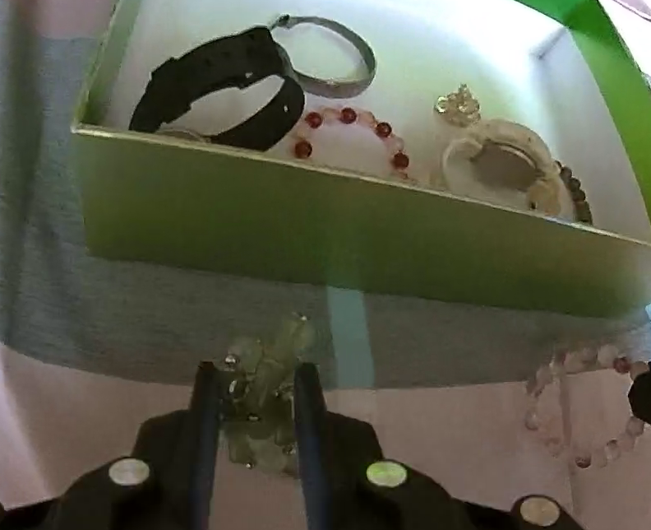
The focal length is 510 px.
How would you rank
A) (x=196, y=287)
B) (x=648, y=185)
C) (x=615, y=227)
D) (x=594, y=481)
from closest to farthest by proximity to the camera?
(x=196, y=287) < (x=594, y=481) < (x=648, y=185) < (x=615, y=227)

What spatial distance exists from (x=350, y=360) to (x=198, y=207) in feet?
0.272

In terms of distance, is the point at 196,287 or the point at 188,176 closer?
the point at 188,176

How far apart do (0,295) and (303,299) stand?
0.356 feet

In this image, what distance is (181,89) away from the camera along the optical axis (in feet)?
0.484

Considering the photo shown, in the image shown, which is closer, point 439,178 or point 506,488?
point 506,488

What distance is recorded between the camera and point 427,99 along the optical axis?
26.5 cm

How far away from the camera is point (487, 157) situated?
0.232 meters

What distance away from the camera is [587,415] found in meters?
0.216

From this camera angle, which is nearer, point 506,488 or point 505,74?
point 506,488

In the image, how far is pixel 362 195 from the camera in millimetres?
137

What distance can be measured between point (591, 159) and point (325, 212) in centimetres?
22.7

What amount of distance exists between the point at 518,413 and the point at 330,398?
8.8cm

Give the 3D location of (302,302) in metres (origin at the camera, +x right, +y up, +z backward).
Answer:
(-0.008, -0.014, -0.189)

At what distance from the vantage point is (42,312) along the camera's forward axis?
5.87 inches

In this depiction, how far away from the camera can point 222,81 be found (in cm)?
14.5

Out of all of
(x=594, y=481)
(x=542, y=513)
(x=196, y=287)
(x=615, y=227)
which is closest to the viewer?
(x=542, y=513)

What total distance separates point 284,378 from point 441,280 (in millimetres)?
89

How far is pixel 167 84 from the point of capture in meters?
0.149

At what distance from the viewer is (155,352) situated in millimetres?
162

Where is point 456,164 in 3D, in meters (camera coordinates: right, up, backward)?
(0.064, 0.048, -0.235)

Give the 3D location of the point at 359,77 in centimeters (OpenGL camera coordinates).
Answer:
(2.0, 9.7, -25.2)

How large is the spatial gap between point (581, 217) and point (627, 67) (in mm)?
100
